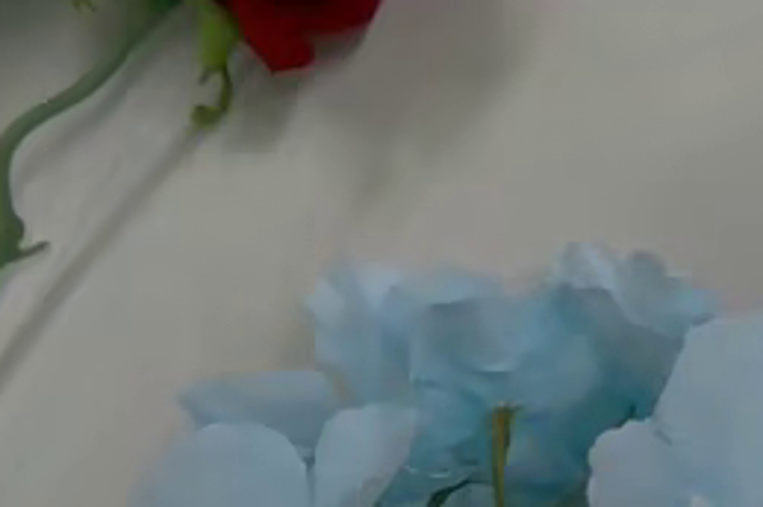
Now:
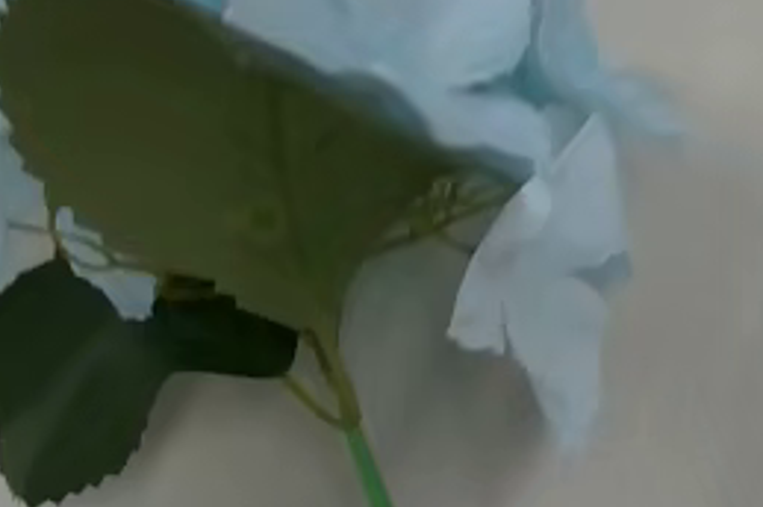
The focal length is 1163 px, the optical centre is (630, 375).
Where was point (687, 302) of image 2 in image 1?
out of view
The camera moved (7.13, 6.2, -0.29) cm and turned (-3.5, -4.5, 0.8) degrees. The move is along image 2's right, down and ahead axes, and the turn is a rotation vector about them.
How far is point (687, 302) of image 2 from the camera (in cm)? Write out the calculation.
Match in image 1: out of view, so can't triangulate
Estimated depth: about 26.7 cm
